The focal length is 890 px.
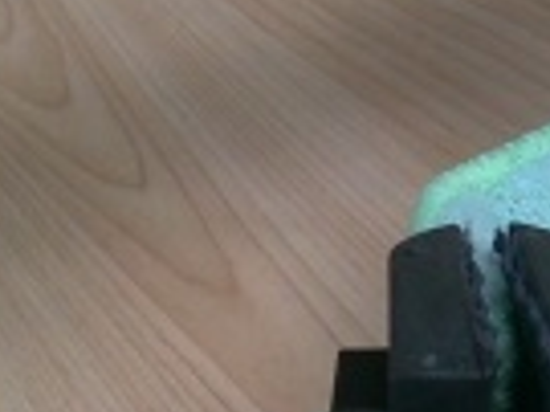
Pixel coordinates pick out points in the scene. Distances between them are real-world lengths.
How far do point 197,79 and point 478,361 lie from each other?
173 mm

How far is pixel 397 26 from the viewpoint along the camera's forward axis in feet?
0.788

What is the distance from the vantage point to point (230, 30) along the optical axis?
0.249 m

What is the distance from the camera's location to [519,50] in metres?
0.226

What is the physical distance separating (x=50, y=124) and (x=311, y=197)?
0.073 m

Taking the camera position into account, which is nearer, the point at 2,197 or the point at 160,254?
the point at 160,254

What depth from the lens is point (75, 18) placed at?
264mm

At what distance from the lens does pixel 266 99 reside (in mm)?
227

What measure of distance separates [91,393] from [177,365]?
0.055ft

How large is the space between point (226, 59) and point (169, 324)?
0.278 feet

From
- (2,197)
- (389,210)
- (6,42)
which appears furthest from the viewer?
(6,42)

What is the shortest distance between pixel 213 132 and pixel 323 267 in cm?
5.2

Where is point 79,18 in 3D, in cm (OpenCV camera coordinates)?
(-5.4, -5.3, 26.4)

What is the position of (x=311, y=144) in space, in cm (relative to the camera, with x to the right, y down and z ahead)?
(0.9, -1.4, 21.4)

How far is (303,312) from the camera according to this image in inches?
7.11

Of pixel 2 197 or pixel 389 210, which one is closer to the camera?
pixel 389 210

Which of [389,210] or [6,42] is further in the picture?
[6,42]

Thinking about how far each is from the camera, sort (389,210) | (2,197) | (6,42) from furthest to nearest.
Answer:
(6,42), (2,197), (389,210)

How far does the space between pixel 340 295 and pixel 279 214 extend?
0.090ft

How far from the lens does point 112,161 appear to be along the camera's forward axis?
22.0cm

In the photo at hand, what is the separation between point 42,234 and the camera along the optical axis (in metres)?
0.207

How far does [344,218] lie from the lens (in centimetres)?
19.6

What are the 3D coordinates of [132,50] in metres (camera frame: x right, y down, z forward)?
(-0.037, -0.041, 0.249)
